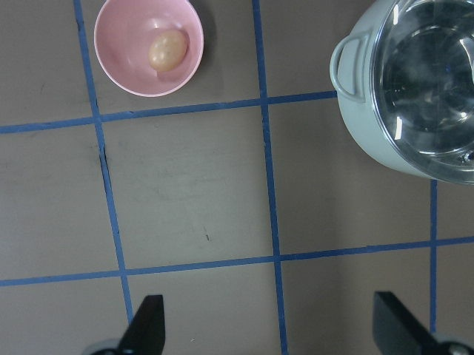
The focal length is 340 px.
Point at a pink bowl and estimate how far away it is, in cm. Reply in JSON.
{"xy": [122, 66], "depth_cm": 44.8}
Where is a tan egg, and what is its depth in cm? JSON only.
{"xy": [168, 50], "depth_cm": 43.4}
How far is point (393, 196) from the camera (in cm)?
50.5
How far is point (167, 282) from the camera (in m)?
0.533
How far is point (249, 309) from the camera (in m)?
0.540
